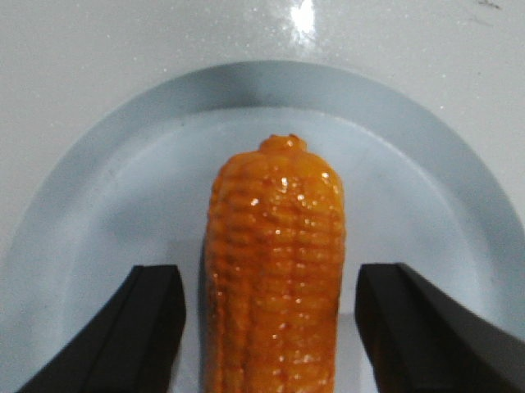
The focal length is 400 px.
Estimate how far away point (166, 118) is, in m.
0.15
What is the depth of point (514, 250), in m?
0.15
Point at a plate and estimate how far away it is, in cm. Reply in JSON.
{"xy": [120, 205], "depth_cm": 15.0}
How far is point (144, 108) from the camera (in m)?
0.15
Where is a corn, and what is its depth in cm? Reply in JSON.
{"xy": [274, 251], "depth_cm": 11.2}
